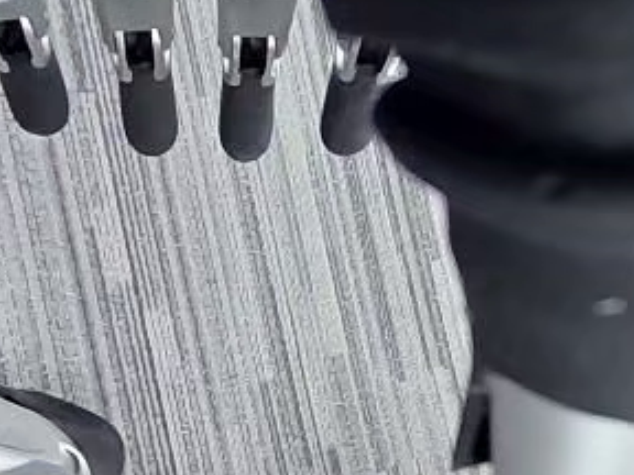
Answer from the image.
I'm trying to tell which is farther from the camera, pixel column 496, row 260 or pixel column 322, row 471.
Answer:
Pixel column 322, row 471, by depth.
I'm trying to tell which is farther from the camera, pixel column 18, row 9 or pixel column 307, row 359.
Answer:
Pixel column 307, row 359, by depth.
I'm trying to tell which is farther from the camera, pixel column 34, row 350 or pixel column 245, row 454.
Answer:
Pixel column 245, row 454, by depth.
